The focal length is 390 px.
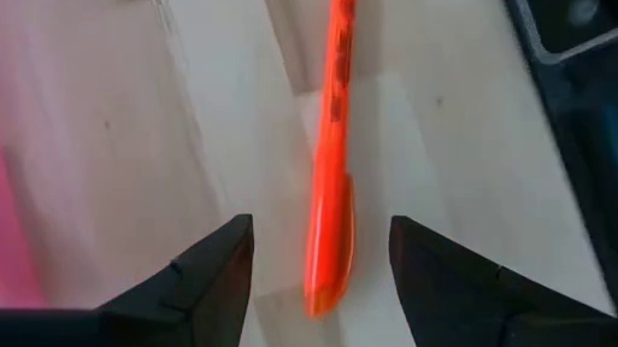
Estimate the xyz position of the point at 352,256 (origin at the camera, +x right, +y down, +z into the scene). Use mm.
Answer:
(16, 30, 143)

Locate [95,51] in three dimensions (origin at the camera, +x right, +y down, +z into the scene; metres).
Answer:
(-0.081, -0.046, 0.143)

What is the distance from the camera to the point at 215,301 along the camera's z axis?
0.222ft

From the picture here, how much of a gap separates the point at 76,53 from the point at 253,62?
0.067m

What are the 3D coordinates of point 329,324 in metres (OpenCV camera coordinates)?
(0.007, 0.055, 0.144)

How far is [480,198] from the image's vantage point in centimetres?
14.9

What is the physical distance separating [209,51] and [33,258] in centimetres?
10.0

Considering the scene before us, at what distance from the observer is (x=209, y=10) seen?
14.7 centimetres

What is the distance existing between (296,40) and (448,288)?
10.8 cm

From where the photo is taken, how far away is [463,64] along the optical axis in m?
0.151

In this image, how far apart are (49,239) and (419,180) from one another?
0.454 feet

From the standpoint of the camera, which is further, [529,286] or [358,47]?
[358,47]

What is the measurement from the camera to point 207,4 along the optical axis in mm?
147

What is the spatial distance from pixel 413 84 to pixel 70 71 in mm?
130

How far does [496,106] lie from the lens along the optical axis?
15.1cm

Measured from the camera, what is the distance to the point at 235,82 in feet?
0.479

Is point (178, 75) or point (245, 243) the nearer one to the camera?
point (245, 243)

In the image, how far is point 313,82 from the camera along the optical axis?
0.148 m

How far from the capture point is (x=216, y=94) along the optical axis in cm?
14.5

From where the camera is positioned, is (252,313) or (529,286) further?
(252,313)

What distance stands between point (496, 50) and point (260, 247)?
118mm
